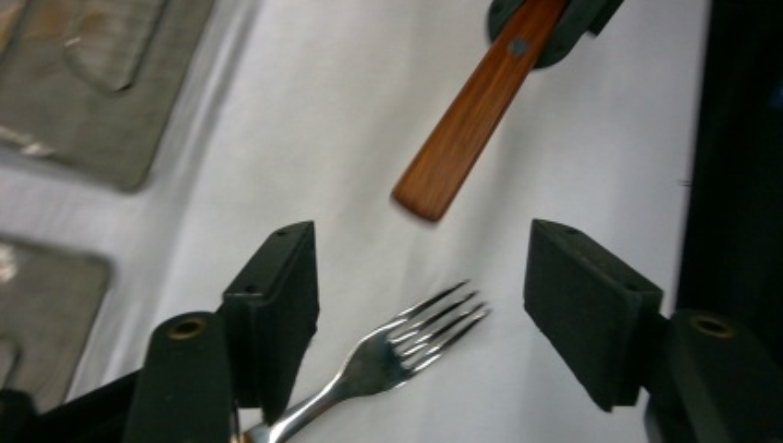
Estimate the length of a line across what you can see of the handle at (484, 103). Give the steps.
True size: about 1.4 cm
Edges: (462, 90), (501, 114)
Size in pixels = sqrt((501 - 462)^2 + (114 - 90)^2) = 46 px
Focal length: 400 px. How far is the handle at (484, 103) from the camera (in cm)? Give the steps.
Depth = focal length * true size / size in pixels = 400 * 1.4 / 46 = 12.2 cm
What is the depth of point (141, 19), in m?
0.167
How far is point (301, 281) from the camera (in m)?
0.091
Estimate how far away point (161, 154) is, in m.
0.195
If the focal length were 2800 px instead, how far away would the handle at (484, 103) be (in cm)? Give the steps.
Depth = focal length * true size / size in pixels = 2800 * 1.4 / 46 = 85.2 cm
